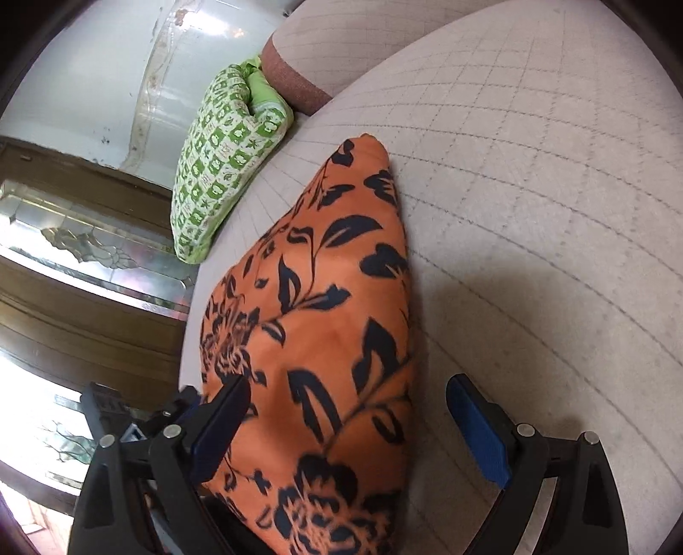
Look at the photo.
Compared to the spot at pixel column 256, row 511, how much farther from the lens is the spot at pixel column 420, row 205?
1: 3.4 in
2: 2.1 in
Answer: 2
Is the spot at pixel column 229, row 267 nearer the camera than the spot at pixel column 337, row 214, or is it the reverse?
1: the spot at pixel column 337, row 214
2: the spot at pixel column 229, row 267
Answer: 1
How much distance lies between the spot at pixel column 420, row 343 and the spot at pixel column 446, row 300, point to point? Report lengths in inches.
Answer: 1.1 in
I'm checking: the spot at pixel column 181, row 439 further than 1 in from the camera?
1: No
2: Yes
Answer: 2
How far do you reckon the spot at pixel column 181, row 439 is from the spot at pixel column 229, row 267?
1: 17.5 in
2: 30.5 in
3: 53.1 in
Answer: 1
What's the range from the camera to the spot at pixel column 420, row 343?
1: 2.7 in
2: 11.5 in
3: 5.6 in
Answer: 3
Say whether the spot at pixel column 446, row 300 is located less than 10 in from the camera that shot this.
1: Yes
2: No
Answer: 1
